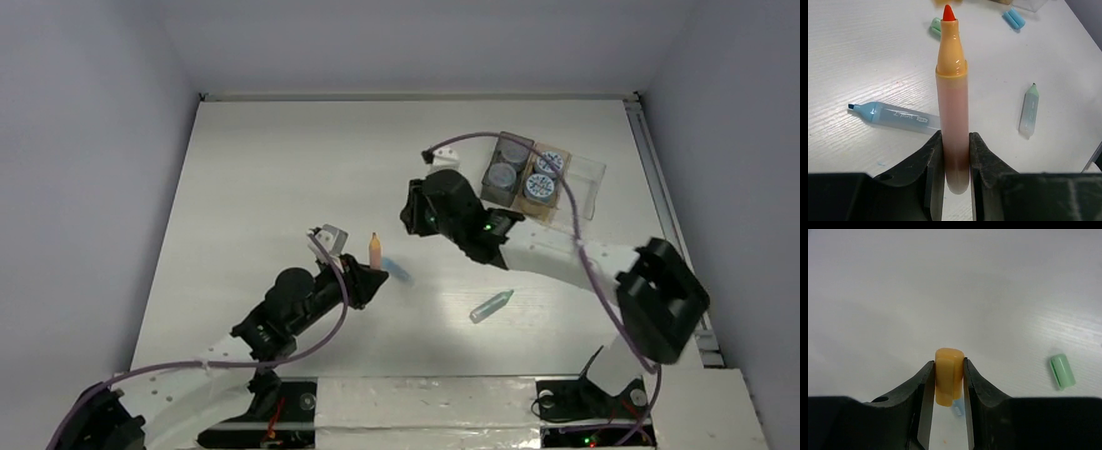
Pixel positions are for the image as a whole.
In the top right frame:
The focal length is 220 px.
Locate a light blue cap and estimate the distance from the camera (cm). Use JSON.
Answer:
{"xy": [1013, 18], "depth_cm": 42.4}

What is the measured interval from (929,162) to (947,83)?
0.034 metres

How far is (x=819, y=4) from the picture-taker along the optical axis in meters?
0.268

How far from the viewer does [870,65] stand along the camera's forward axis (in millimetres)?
266

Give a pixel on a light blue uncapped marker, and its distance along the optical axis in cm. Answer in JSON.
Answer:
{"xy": [894, 117], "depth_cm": 24.2}

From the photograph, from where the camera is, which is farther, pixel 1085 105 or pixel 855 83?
pixel 1085 105

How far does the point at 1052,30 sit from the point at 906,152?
448 millimetres

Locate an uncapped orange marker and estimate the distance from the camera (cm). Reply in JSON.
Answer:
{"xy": [952, 108], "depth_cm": 10.1}

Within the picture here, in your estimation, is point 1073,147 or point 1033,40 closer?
point 1073,147

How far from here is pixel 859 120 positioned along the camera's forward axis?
0.236m

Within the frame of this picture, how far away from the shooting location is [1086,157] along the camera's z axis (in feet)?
1.245

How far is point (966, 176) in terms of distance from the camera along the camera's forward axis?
0.075m

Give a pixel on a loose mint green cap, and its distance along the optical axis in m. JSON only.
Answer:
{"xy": [935, 27], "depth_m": 0.321}

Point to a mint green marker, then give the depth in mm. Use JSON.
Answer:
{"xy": [1028, 109], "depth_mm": 345}

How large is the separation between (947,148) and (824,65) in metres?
0.198

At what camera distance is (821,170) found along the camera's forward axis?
204 mm

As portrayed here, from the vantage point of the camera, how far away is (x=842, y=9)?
0.280 m

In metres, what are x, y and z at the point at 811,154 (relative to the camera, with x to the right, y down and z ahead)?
(-0.129, 0.040, 0.205)

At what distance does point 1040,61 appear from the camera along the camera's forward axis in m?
0.432

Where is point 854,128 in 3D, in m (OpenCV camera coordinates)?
(-0.102, 0.018, 0.231)

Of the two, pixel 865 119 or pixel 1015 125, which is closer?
pixel 865 119

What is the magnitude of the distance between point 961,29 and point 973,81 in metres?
0.098
